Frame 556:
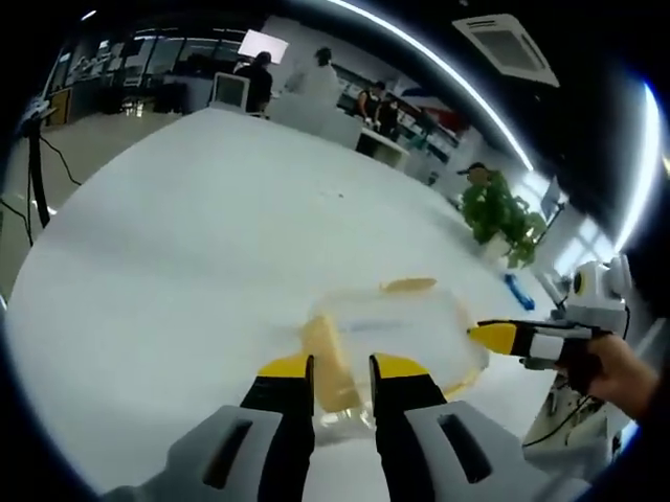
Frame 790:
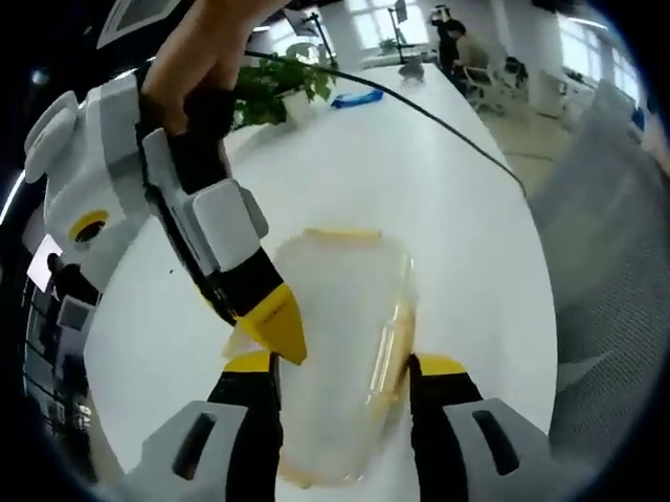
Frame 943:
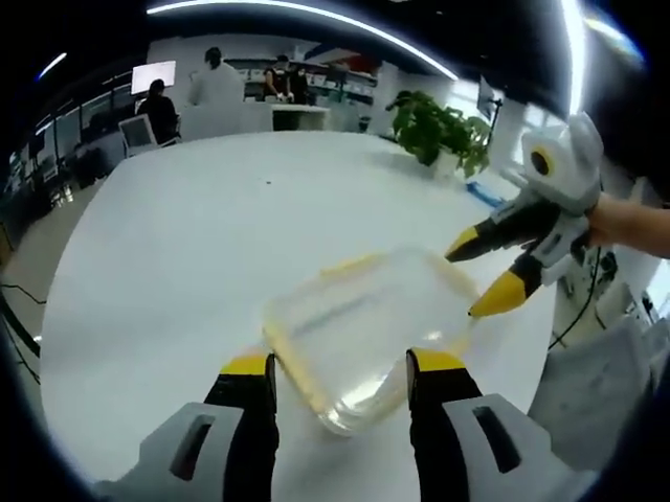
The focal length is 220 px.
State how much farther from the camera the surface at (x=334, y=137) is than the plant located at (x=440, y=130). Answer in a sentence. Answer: The surface at (x=334, y=137) is 0.38 m farther back.
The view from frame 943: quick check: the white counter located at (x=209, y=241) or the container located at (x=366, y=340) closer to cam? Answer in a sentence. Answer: The nearer one is the container.
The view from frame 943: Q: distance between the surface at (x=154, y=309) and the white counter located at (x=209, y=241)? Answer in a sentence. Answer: That's roughly 0.13 m.
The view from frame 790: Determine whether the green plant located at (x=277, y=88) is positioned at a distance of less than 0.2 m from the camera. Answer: no
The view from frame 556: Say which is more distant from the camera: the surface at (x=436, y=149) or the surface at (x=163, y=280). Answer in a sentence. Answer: The surface at (x=436, y=149) is more distant.
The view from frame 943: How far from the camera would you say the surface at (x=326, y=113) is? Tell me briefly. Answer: 2.32 m, roughly.
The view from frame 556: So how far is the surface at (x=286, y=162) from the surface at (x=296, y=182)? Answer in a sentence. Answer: The distance is about 0.11 m.
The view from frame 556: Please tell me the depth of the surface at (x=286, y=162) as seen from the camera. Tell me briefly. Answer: About 0.51 m from the camera.
